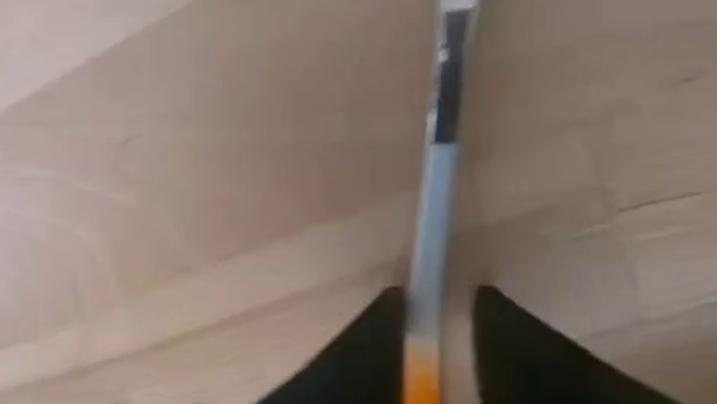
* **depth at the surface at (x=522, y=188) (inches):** 4
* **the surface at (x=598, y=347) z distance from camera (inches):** 4
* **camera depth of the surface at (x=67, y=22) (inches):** 4
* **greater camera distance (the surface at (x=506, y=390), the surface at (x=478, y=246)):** surface at (x=478, y=246)
